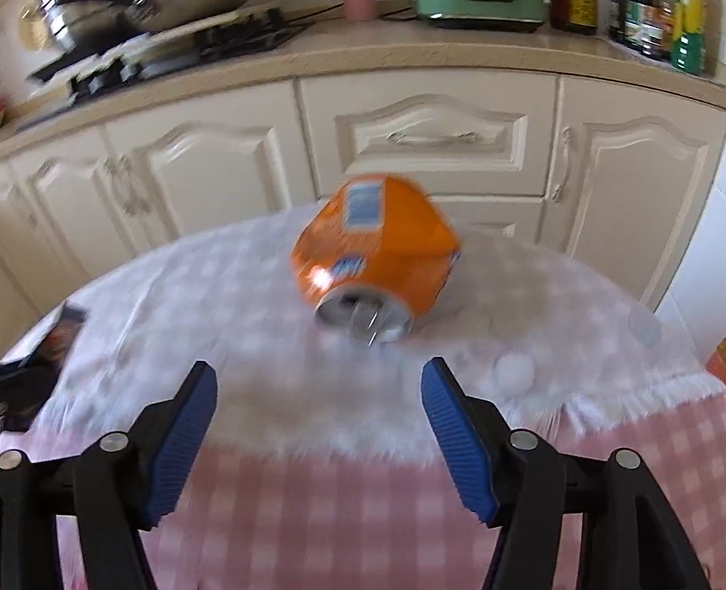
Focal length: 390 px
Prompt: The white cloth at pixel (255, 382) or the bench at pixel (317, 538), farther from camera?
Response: white cloth

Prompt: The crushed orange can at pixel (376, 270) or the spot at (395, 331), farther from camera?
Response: spot at (395, 331)

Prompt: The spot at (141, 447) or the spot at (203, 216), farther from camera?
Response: spot at (203, 216)

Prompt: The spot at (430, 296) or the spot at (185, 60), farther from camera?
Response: spot at (185, 60)

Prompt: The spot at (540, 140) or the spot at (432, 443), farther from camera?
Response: spot at (540, 140)

